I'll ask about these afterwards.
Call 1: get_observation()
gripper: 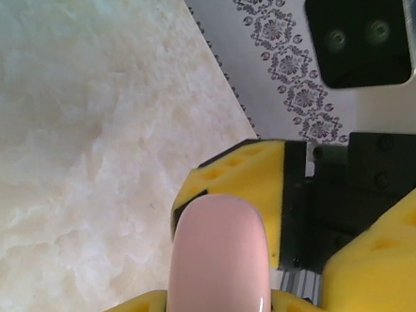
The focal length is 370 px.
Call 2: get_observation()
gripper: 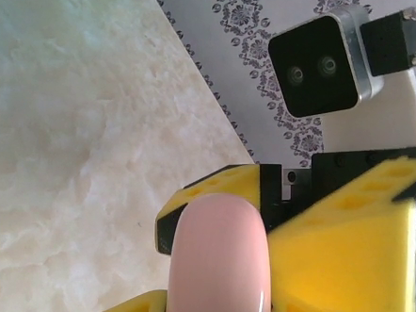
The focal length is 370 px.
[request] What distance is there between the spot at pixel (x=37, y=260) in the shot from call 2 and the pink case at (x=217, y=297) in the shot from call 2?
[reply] 21.8 cm
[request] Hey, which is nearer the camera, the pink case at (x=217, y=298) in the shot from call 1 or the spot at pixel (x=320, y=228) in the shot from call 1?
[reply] The pink case at (x=217, y=298) in the shot from call 1
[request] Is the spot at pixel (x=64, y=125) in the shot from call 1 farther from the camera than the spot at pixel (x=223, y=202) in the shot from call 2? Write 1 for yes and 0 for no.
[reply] 1
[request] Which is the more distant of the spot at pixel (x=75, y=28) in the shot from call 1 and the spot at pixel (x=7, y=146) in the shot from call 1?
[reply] The spot at pixel (x=75, y=28) in the shot from call 1
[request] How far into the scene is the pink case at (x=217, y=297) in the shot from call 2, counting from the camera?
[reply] 6.4 cm
